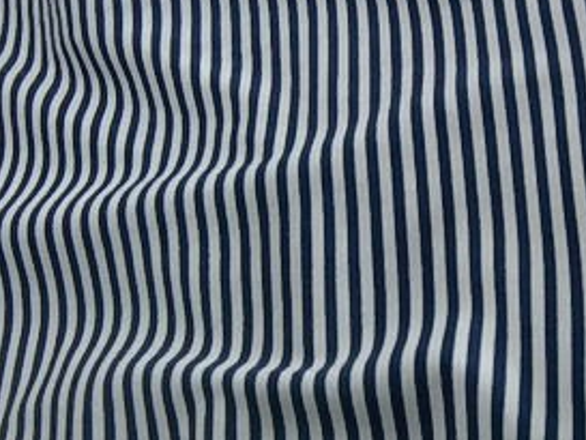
Q: How far into the scene is the spot at pixel (363, 338), counting from the camera? (Unit: inches) Leave out the unit.
A: 10.0
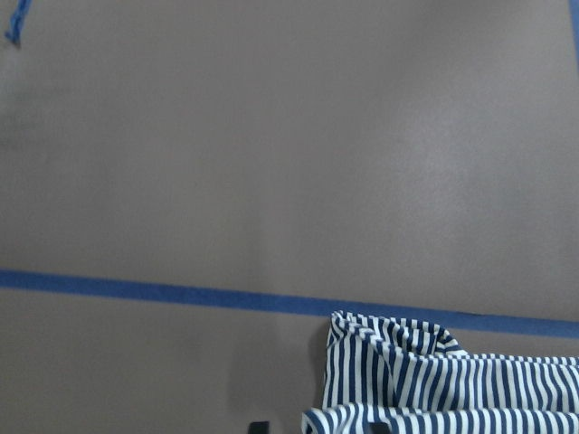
Q: How far into the scene is the spot at pixel (272, 263), counting from the camera? (Unit: inches) Leave out the unit.
A: 9.8
